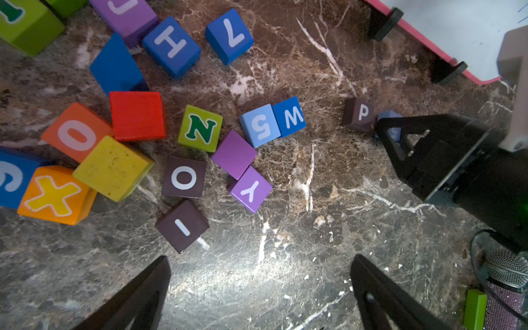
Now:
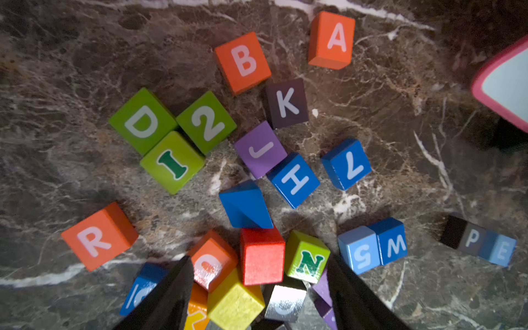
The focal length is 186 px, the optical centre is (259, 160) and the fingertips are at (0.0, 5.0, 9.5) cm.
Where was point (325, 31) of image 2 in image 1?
out of view
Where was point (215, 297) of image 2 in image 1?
[85, 161]
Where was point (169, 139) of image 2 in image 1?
out of view
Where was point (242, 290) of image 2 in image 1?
[115, 145]
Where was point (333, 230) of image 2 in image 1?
[234, 111]
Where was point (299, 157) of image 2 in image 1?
[172, 19]
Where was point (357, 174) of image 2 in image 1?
[238, 42]
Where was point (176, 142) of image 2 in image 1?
out of view
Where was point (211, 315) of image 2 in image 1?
[76, 174]
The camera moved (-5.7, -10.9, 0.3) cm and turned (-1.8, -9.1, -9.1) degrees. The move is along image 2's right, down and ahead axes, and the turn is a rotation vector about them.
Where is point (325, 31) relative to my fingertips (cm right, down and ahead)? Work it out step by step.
In image 1: out of view, so can't triangulate
Depth ~ 13.5 cm
Right of the camera ~ 4.9 cm
Down from the camera ~ -8.8 cm
Offset = (right, down, depth) - fingertips = (4.9, -8.8, 13.5) - (0.0, 5.0, 9.5) = (4.9, -13.8, 4.0) cm
Between the fingers? no
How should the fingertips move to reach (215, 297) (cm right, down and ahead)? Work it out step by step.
In image 1: (85, 161)
Lens distortion: small
With the camera's turn undone = (85, 161) rotated by (1.8, 9.1, 9.1) degrees = (135, 133)
Disparity in y = 133 - 297 = -164 px
Pixels from centre = 133 - 160 = -27 px
Depth = (focal length * move down - pixels from centre * move ahead) / disparity = (186 * (-10.9) - (-27) * 0.3) / (-164) = (-2027.4 - (-8.1)) / (-164) = -2019.3 / (-164) = 12.3 cm
Right of the camera ~ -2.9 cm
Down from the camera ~ 8.5 cm
Offset = (right, down, depth) - fingertips = (-2.9, 8.5, 12.3) - (0.0, 5.0, 9.5) = (-2.9, 3.5, 2.8) cm
Between the fingers? no
